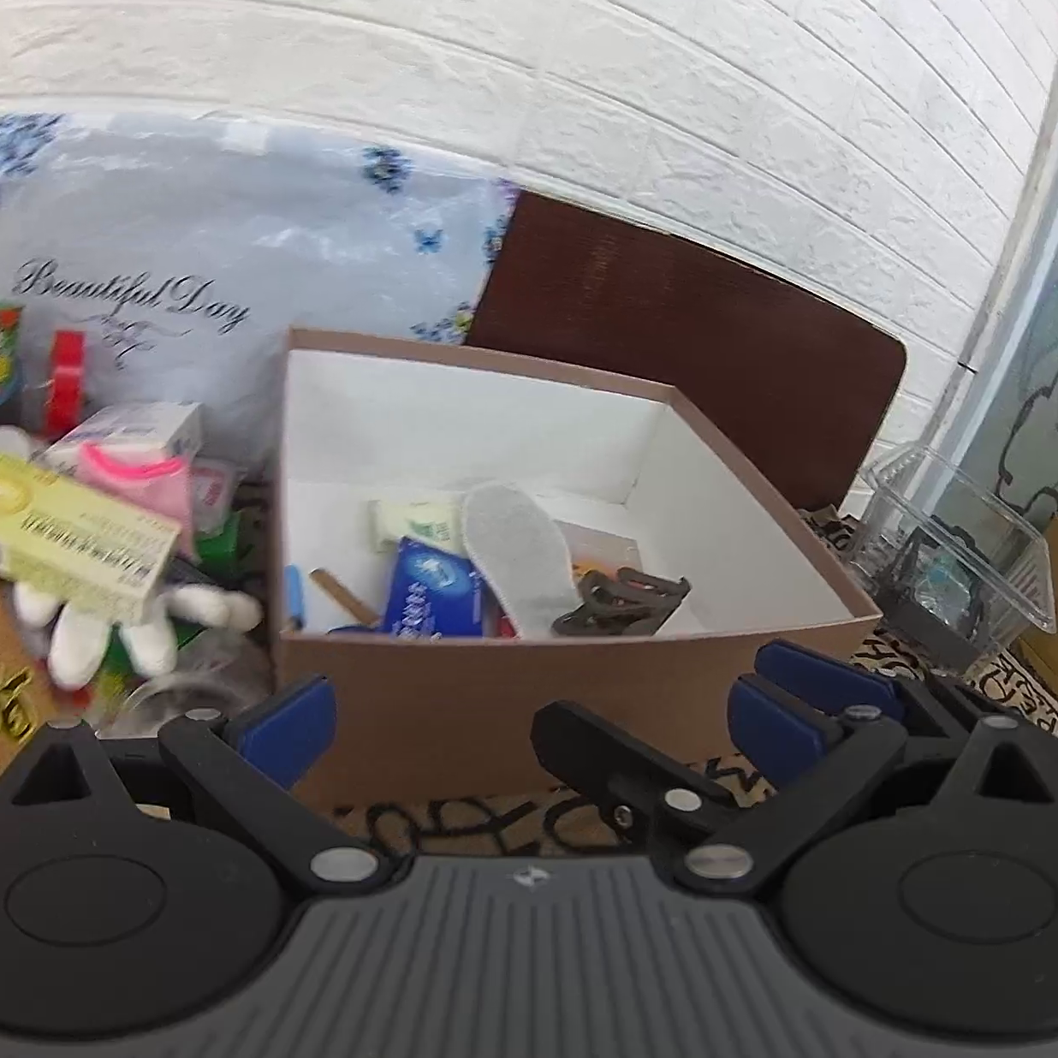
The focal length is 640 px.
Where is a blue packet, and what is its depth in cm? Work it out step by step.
Pixel: (436, 588)
Edge pixels: (391, 584), (481, 604)
Apparent size = √((481 - 391)² + (604 - 584)²) = 92 px
True size ≈ 5.3 cm
Depth = focal length · true size / apparent size = 640 · 5.3 / 92 = 36.9 cm
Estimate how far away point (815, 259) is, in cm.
53.5
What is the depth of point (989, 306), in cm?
65.8
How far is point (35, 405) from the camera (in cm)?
30.9
